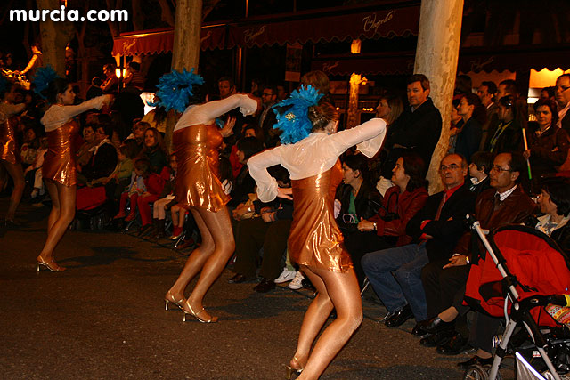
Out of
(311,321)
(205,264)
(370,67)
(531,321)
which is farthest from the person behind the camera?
(370,67)

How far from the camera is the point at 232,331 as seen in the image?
6254 mm

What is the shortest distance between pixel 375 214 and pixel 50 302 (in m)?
3.44

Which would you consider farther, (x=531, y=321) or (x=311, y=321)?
(x=311, y=321)

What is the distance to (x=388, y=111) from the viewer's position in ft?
27.4

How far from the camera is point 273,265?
7.88 meters

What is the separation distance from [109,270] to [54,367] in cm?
328

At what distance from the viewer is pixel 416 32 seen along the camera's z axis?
10.3m

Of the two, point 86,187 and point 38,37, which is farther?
point 38,37

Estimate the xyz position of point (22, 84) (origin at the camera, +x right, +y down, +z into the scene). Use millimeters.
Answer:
(-9052, -3658, 23984)

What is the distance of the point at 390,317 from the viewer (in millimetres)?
6645

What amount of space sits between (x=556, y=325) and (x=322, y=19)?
28.6 ft

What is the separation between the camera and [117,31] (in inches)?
1057

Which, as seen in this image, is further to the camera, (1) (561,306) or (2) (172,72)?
(2) (172,72)

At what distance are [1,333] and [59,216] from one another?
8.67 feet

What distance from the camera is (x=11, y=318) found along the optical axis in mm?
6332

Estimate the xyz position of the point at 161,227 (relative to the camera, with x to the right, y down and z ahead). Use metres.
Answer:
(-1.87, 0.57, 10.55)

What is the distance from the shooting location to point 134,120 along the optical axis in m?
13.4

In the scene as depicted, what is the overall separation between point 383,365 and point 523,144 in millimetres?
3681

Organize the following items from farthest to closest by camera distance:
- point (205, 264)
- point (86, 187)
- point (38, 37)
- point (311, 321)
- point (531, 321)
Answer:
point (38, 37) → point (86, 187) → point (205, 264) → point (311, 321) → point (531, 321)

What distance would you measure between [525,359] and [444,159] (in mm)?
2508

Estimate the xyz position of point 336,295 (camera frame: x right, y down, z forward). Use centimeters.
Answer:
(34, 70, 459)

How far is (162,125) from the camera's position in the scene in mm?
13703
